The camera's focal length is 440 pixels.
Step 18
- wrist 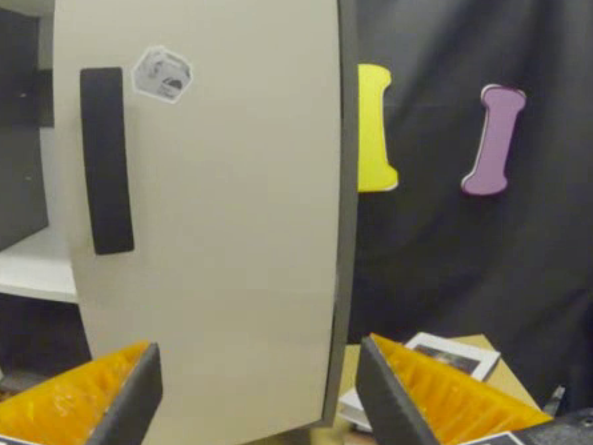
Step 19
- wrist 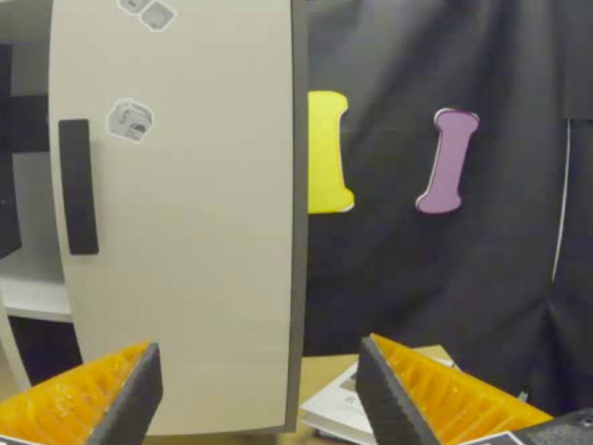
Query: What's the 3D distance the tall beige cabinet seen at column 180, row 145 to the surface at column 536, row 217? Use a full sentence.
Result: The straight-line distance between the tall beige cabinet seen at column 180, row 145 and the surface at column 536, row 217 is 103 centimetres.
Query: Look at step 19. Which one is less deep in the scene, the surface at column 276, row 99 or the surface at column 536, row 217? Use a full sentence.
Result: Comparing the surface at column 276, row 99 and the surface at column 536, row 217, the smaller distance from the camera belongs to the surface at column 276, row 99.
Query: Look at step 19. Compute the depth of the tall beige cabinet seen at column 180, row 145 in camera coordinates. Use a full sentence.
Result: From the lens, the tall beige cabinet seen at column 180, row 145 is about 44 centimetres away.
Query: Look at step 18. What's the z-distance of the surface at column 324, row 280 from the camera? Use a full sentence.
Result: The camera sees the surface at column 324, row 280 at a depth of 45 centimetres.
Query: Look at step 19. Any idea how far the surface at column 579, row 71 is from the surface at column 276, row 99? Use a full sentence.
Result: The vector from the surface at column 579, row 71 to the surface at column 276, row 99 has a length of 99 centimetres.
